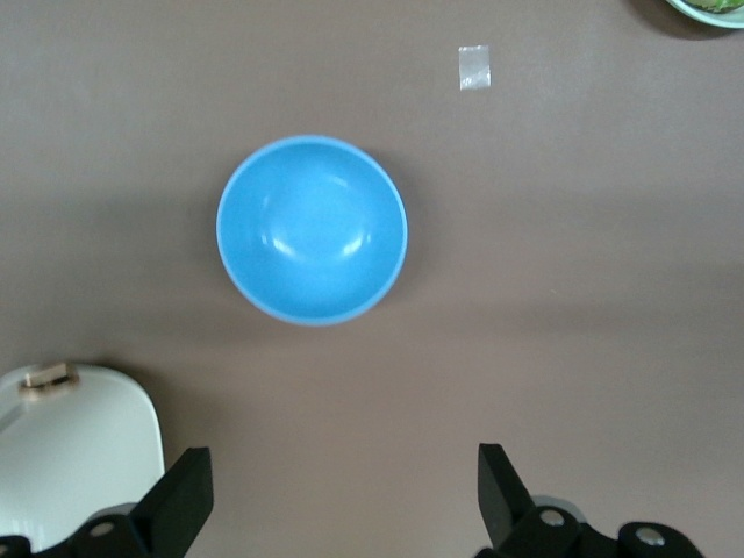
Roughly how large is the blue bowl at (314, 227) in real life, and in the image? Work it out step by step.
Real size ≈ 13.3 cm
Opposite edges: (217, 230), (406, 230)
Apparent size = 406 - 217 = 189 px
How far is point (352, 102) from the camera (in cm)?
34.8
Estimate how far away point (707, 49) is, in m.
0.35
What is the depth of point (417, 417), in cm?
42.9
